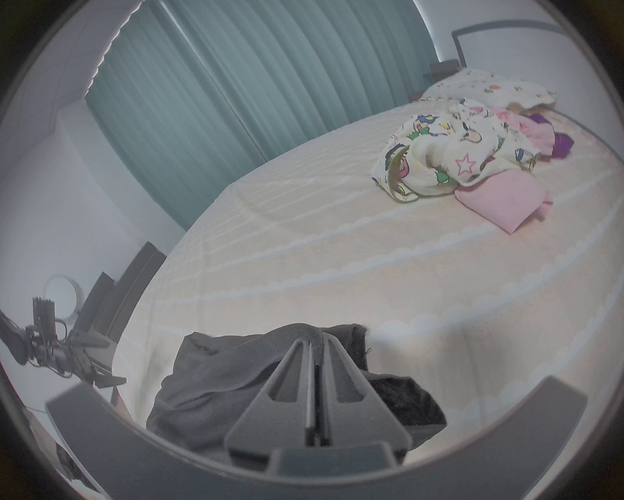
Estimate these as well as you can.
The range from the camera to the spot at pixel (208, 243) is 49.3 cm.
The real-world distance between the spot at pixel (385, 354) and the spot at pixel (445, 234) is approximately 14.1 cm.
In this image, the depth of the spot at pixel (445, 234) is roughly 15.8 cm.
The depth of the spot at pixel (369, 159) is 36.8 cm.
Between the spot at pixel (235, 103) and the spot at pixel (175, 329), the more distant from the lens is the spot at pixel (235, 103).
